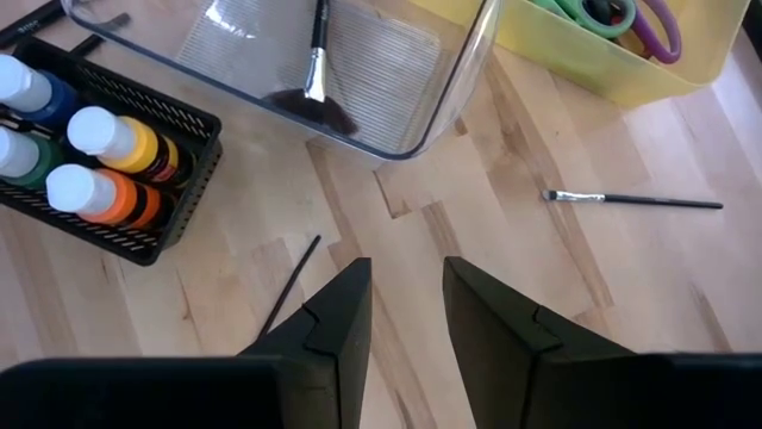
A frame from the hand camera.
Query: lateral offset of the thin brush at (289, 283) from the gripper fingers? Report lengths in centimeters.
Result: 8.3 cm left
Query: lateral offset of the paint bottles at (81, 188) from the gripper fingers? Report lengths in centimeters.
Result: 17.7 cm left
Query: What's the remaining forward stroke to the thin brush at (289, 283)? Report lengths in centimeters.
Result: 17.4 cm
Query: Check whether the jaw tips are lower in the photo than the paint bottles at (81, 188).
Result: yes
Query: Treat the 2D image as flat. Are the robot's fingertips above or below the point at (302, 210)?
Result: below
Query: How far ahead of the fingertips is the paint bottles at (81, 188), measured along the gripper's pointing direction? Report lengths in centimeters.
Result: 10.9 cm
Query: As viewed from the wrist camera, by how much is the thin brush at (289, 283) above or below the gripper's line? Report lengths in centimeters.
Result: 10.5 cm down
